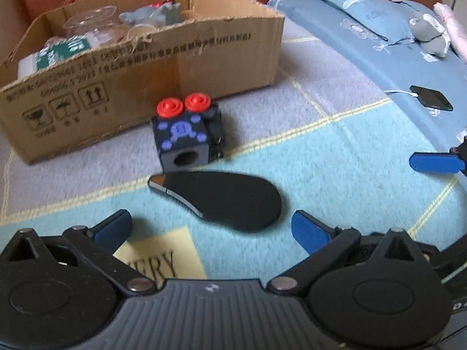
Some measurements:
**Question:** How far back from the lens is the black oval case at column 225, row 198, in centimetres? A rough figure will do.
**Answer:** Around 15 centimetres.

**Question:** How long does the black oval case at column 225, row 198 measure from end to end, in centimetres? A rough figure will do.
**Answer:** Around 8 centimetres.

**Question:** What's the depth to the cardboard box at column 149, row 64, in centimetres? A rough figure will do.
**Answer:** Around 16 centimetres.

